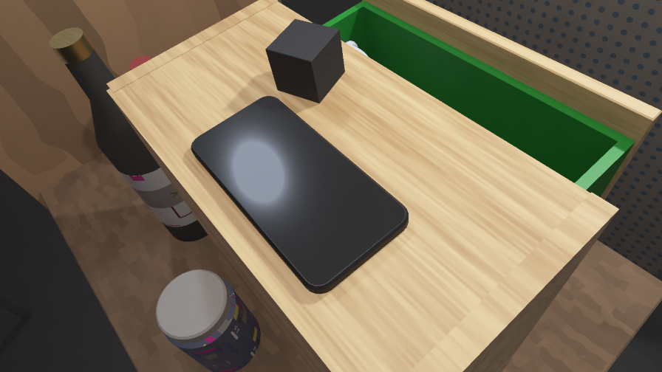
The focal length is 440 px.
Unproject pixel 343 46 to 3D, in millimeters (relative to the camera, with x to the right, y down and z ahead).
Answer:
(10, -110, 346)

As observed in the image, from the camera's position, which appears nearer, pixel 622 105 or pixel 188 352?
pixel 622 105

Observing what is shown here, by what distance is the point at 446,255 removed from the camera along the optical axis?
0.752 ft

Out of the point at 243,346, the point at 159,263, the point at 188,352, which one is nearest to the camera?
the point at 188,352

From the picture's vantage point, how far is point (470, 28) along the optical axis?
36.6 cm

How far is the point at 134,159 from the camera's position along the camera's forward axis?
1.520ft

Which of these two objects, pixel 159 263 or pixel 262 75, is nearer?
pixel 262 75

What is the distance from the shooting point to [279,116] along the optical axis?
29.6 cm

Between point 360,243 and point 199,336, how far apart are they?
24.3 cm

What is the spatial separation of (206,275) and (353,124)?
9.22 inches

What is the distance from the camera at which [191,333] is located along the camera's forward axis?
398mm

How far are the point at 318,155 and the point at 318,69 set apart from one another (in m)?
0.063

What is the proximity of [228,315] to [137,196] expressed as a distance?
33.1 cm

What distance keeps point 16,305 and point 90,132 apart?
900 millimetres

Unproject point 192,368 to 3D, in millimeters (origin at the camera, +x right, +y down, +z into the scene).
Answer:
(-158, 209, 501)

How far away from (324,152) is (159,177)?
11.56 inches

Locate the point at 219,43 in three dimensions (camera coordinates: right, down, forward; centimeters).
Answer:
(-9.4, -12.0, 37.0)

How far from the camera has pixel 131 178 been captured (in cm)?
49.0

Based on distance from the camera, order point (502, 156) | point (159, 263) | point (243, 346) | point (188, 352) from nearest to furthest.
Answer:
point (502, 156) < point (188, 352) < point (243, 346) < point (159, 263)

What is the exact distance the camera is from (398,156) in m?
0.272

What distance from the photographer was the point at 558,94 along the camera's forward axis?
33.2 centimetres

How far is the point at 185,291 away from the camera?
1.393 ft
